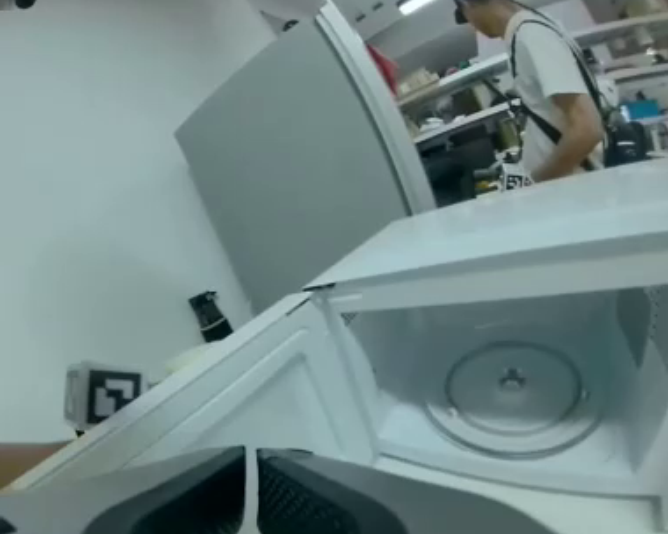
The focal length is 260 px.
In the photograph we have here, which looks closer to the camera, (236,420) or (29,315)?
(236,420)

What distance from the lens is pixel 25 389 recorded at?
29.6 centimetres

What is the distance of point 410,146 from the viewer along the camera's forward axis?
0.539 meters

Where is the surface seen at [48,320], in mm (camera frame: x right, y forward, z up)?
(-654, 386, -97)

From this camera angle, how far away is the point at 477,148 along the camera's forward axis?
2.406 m

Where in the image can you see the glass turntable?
(510, 387)

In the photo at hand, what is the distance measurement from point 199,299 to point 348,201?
1.605ft

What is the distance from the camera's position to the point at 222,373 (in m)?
0.166

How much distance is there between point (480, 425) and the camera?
0.278m

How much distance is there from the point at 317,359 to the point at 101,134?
911 millimetres

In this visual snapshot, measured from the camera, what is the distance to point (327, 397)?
0.247 meters

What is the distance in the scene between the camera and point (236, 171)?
0.684 meters

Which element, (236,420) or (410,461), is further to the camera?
(410,461)

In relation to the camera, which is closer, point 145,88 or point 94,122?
point 94,122

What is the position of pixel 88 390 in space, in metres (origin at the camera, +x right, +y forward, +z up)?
(-0.213, 0.154, -0.105)

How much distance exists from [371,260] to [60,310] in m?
0.696

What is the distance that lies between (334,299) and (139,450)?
0.670ft

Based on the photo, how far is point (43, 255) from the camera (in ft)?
1.341
